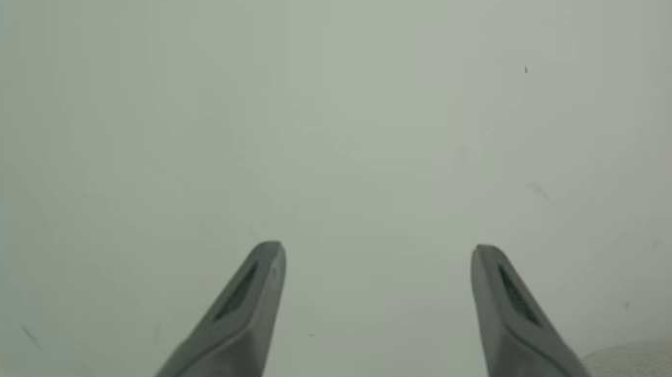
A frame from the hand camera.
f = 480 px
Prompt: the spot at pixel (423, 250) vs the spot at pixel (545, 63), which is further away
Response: The spot at pixel (423, 250).

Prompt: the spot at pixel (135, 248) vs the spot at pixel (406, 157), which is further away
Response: The spot at pixel (135, 248).

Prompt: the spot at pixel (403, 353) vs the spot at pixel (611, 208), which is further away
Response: The spot at pixel (403, 353).

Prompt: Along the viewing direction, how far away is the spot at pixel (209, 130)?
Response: 72.8 centimetres.

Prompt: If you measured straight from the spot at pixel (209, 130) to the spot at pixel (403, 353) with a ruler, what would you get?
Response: 45.5 centimetres.

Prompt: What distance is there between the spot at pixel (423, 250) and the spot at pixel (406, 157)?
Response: 14.0 centimetres.

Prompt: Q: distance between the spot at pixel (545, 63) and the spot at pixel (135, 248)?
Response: 68.0 centimetres.

